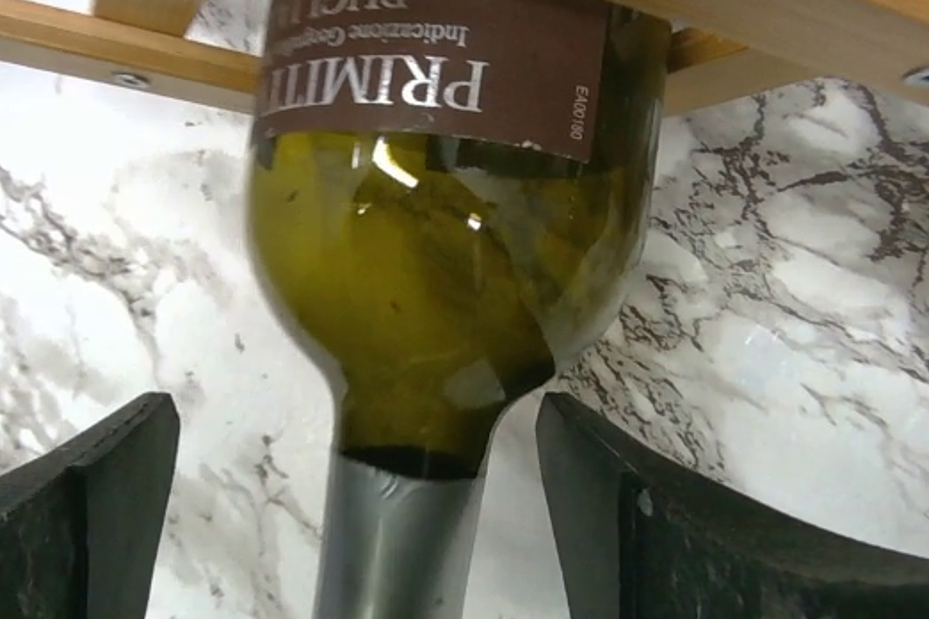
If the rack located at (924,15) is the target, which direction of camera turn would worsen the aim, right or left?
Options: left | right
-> left
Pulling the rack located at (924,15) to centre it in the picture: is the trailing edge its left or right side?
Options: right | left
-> right
